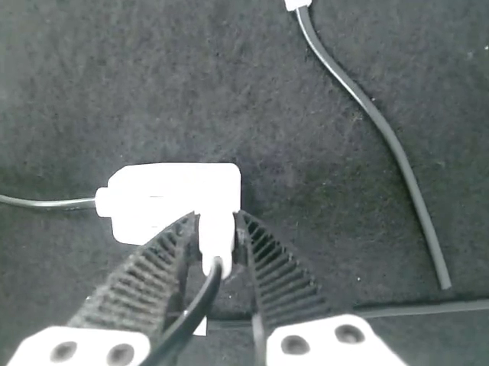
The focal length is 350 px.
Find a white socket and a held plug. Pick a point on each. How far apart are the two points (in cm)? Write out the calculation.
White socket: at (172, 200), depth: about 13.2 cm
Held plug: at (215, 244), depth: about 11.5 cm
Offset across the image: about 2.2 cm
Depth offset = 13.2 - 11.5 = 1.7 cm
Total distance = sqrt(offset across the image^2 + depth offset^2) = sqrt(2.2^2 + 1.7^2) = 2.8 cm
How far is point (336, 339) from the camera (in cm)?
7.6
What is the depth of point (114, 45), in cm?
13.8
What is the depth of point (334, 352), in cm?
7.3
